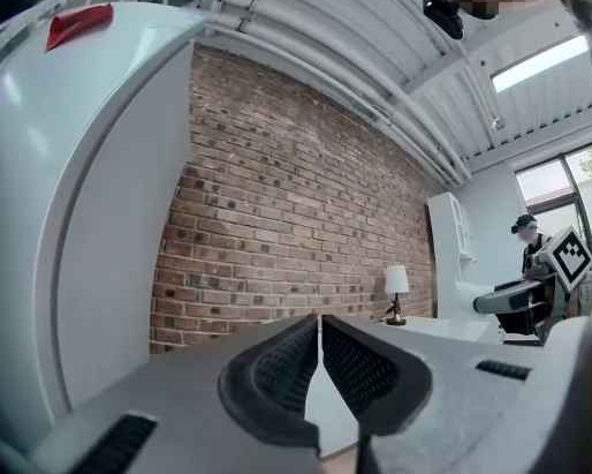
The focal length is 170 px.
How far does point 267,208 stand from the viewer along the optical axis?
0.845 m

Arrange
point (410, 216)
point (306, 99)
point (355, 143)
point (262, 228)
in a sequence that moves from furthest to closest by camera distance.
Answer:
1. point (410, 216)
2. point (355, 143)
3. point (306, 99)
4. point (262, 228)

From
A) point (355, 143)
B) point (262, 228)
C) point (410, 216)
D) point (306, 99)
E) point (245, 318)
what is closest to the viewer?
point (245, 318)

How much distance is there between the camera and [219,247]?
720 mm

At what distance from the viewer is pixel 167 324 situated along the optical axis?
573 millimetres

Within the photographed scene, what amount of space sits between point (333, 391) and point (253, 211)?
2.435 feet

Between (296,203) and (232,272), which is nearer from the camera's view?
(232,272)

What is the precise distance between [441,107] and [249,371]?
8.508 feet

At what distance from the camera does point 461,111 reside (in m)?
1.235

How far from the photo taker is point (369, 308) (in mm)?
1007

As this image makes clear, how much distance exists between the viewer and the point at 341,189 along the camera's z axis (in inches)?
42.74

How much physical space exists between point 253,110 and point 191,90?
391mm

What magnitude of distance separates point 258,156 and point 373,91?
1152 mm

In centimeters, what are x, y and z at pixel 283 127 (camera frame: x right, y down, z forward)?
(-8.7, -68.0, 97.7)

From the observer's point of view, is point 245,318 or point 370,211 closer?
point 245,318

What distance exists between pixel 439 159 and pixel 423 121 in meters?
0.713

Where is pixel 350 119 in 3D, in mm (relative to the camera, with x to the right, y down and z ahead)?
(469, -1055, 1319)

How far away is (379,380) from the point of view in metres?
0.053

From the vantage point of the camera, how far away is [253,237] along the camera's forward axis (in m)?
0.793

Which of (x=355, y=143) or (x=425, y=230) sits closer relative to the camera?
(x=355, y=143)

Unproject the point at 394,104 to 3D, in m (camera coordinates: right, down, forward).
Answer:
(0.928, -1.298, 1.270)

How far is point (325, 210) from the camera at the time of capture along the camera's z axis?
39.26 inches

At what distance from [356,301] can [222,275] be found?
755mm
